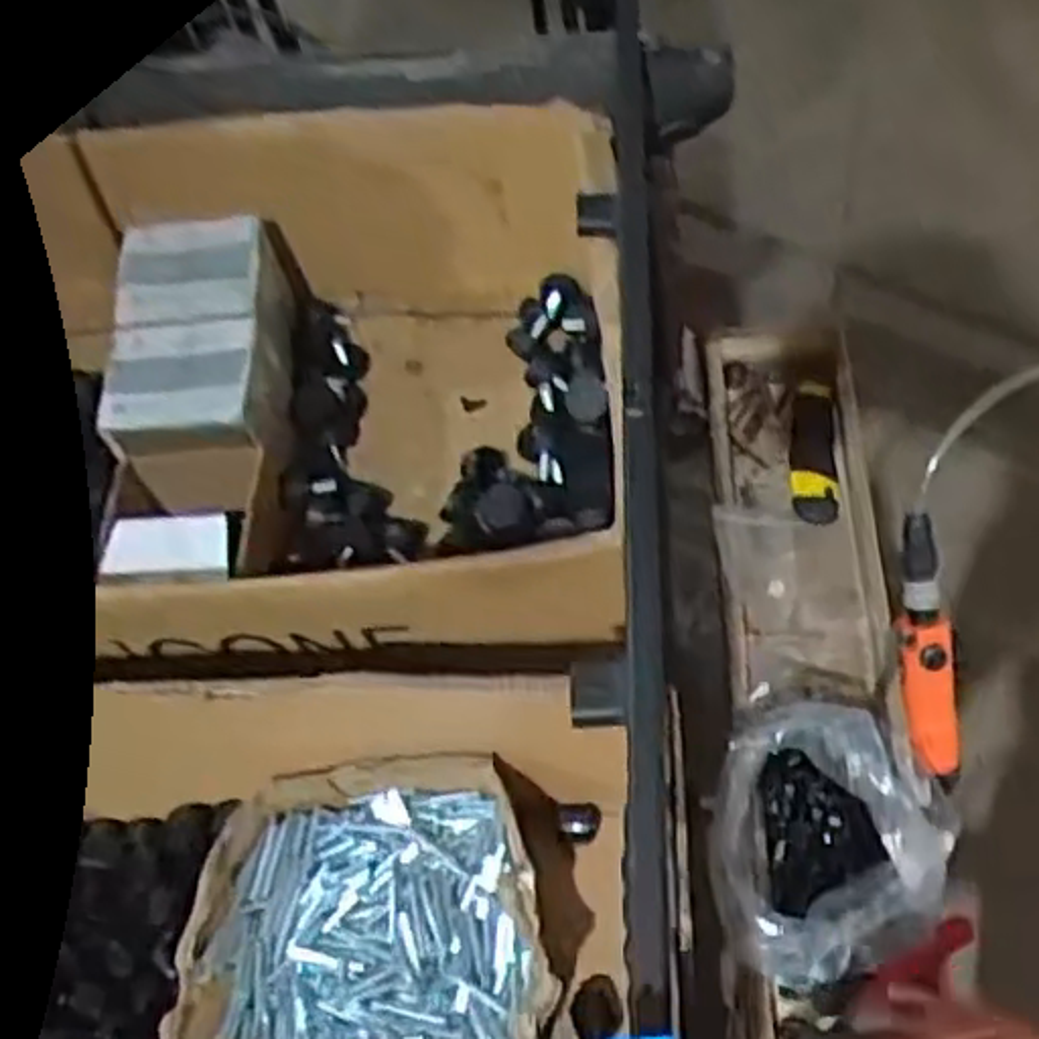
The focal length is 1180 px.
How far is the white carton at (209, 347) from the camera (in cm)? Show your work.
Opposite edges: (200, 220), (194, 513)
Actual size ≈ 18.6 cm
Apparent size = sqrt((200 - 194)^2 + (513 - 220)^2) = 293 px
Distance from the camera = focal length * actual size / apparent size = 1180 * 18.6 / 293 = 74.9 cm
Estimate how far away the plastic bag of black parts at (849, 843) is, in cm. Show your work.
Opposite edges: (814, 697), (814, 990)
Actual size ≈ 18.8 cm
Apparent size = 990 - 697 = 293 px
Distance from the camera = focal length * actual size / apparent size = 1180 * 18.8 / 293 = 75.7 cm
